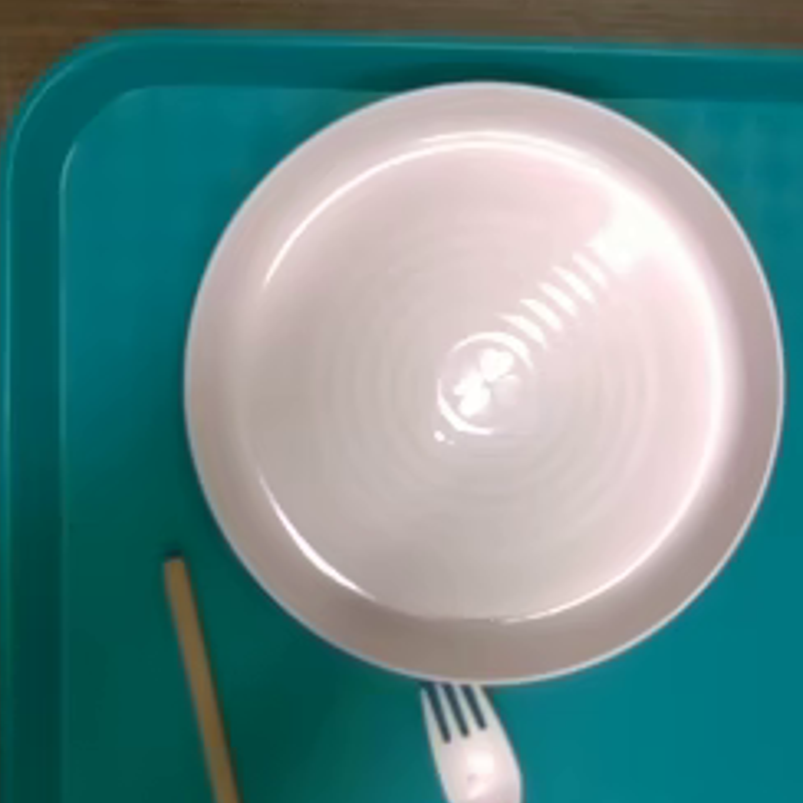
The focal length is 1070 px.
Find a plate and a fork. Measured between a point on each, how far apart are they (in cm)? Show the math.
Plate: pixel (488, 363), depth ≈ 34.8 cm
Fork: pixel (468, 738), depth ≈ 34.6 cm
Difference across the image ≈ 12.2 cm
Depth difference = 34.8 − 34.6 = 0.2 cm
Total distance = √(difference across the image² + depth difference²) = √(12.2² + 0.2²) = 12.2 cm
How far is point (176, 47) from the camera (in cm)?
32.8
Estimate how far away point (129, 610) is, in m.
0.341
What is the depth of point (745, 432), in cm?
35.0
